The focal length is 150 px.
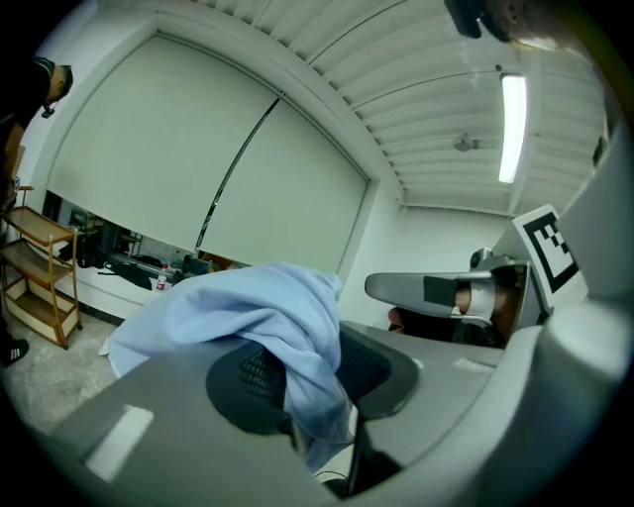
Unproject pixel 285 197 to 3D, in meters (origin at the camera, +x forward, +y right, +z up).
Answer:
(1.434, -0.294, 0.555)

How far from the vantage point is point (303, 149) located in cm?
143.2

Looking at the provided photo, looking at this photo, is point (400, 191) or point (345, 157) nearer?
point (345, 157)

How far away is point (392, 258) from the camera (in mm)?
2564

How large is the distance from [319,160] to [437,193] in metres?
2.15

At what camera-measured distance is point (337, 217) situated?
1915mm

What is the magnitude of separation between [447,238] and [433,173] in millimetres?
1095

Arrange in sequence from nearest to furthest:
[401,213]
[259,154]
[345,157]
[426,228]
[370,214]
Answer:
1. [259,154]
2. [345,157]
3. [370,214]
4. [426,228]
5. [401,213]

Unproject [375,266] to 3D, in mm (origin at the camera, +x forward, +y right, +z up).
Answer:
(2412, 1024, -238)

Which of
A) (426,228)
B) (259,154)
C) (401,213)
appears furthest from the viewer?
(401,213)

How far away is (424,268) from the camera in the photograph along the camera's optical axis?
219.8cm

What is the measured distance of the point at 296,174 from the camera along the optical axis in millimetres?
1451

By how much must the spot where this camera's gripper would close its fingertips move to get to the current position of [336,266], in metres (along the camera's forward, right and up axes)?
(1.969, 0.289, -0.145)

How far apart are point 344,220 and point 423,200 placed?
1670mm

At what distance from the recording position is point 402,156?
1.79m

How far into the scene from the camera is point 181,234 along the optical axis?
94.0cm

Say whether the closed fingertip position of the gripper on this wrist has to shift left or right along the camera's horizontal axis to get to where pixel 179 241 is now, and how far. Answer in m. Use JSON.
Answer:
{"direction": "left", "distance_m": 1.069}

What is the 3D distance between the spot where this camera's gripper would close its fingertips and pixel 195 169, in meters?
1.42

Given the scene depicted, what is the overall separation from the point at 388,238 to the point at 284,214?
77.47 inches

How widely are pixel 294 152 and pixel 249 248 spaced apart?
1075mm

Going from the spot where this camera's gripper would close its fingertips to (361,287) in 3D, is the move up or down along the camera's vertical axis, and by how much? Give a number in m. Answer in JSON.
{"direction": "down", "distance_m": 0.491}

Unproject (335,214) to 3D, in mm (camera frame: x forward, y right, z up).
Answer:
(1887, 260, 497)

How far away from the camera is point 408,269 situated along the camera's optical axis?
92.70 inches

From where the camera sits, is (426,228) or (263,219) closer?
(263,219)

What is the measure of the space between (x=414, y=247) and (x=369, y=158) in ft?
5.54

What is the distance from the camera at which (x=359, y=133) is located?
1.54 m

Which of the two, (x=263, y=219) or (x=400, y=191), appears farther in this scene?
(x=400, y=191)
